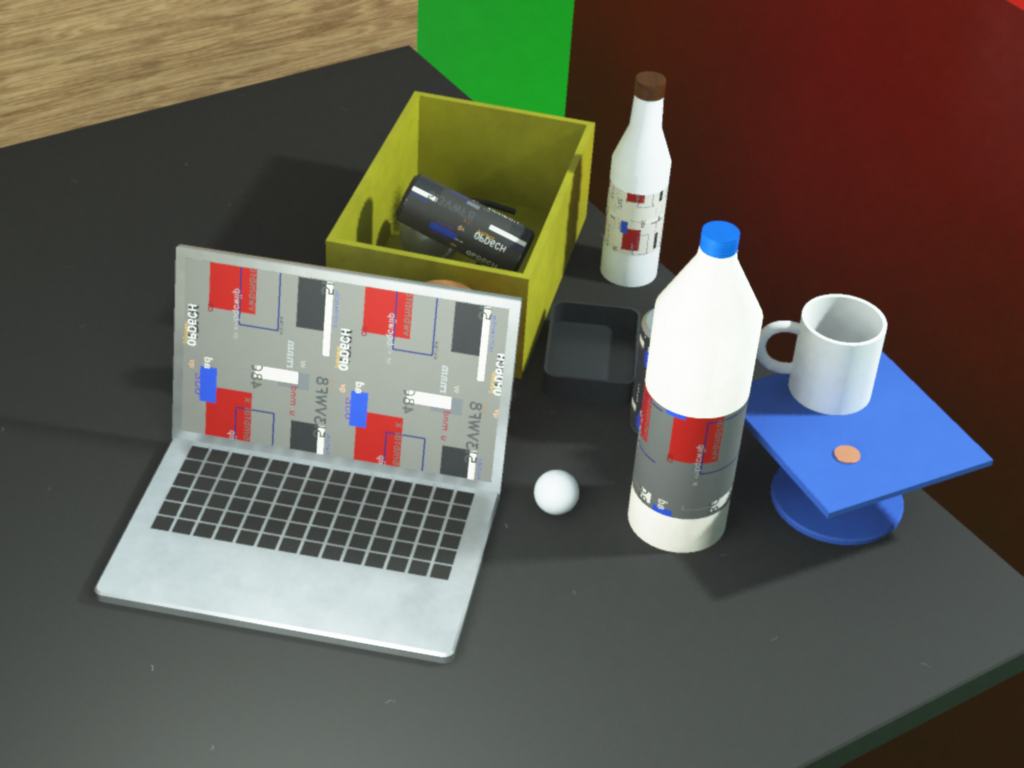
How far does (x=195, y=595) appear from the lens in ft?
4.888

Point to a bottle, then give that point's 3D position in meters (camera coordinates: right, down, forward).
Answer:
(637, 190), at (0.127, -0.195, 1.810)

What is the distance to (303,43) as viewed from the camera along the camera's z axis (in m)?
2.176

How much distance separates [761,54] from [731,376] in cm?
75.2

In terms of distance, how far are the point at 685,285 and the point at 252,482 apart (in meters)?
0.438

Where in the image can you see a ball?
[556, 492]

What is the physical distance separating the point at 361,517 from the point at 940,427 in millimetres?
518

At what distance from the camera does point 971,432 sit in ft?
6.518

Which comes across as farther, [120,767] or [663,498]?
[663,498]

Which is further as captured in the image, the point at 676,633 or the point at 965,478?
the point at 965,478

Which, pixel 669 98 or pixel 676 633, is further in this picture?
pixel 669 98

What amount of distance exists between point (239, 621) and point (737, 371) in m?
0.457

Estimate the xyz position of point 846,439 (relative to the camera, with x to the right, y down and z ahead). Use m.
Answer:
(0.292, 0.049, 1.567)

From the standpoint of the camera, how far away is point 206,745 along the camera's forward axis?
1.384 meters

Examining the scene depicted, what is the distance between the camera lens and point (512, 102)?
3.782m

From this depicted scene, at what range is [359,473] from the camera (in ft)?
5.308

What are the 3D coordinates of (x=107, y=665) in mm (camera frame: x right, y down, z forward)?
(-325, 226, 1441)

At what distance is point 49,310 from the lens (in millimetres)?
1799

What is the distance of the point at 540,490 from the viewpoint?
158.7 cm
